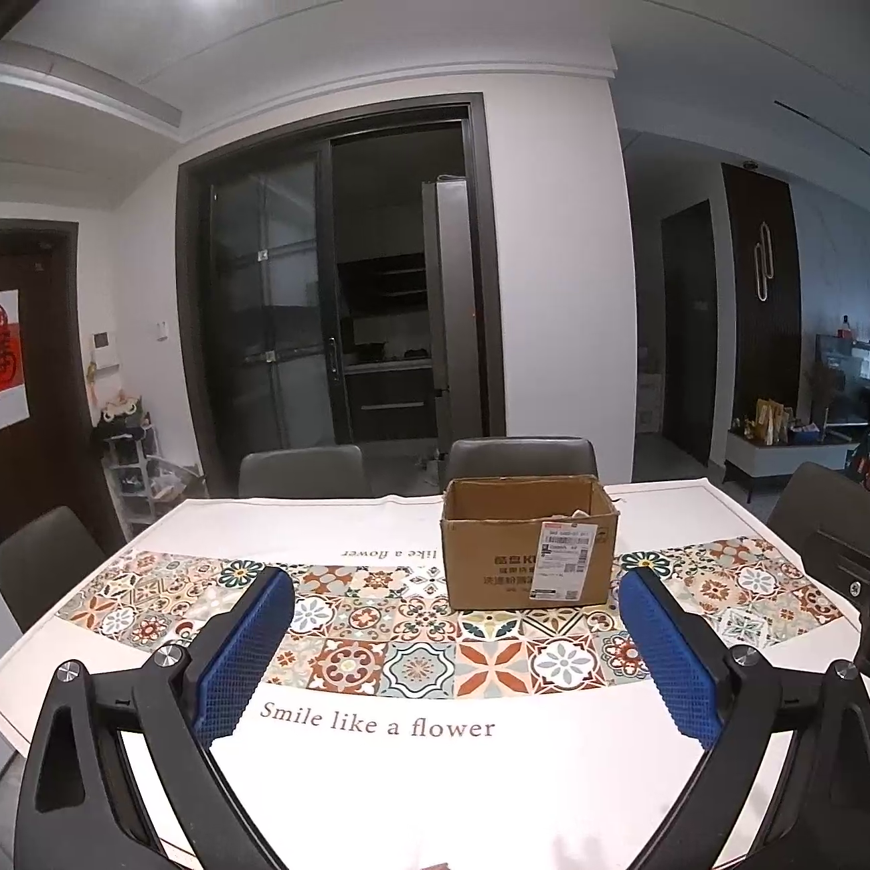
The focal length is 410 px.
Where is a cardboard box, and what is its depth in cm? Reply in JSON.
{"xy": [481, 506], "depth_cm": 66.0}
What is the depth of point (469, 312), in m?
1.728
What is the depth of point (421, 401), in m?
3.635
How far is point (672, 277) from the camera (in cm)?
307.2
